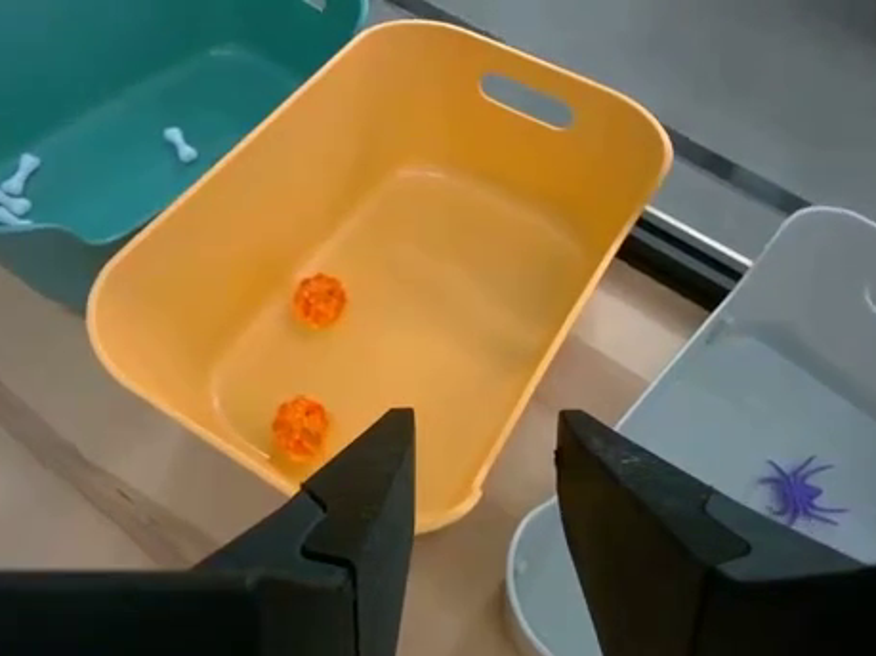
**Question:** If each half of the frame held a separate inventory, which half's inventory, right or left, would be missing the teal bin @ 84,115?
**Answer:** right

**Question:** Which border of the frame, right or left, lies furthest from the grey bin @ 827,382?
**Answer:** left

